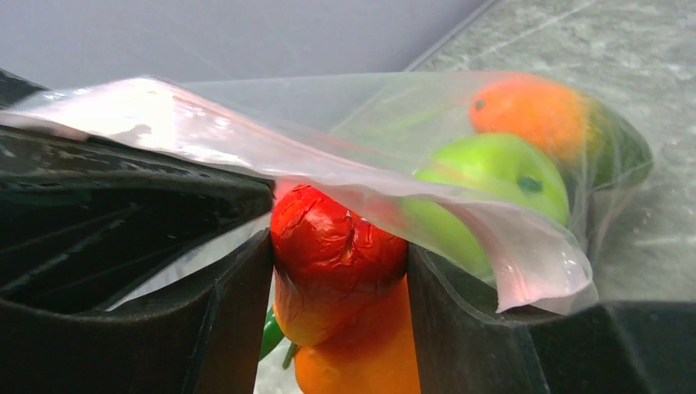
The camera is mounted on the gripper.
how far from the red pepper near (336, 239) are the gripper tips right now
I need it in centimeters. Around 3.6 cm, I'd say.
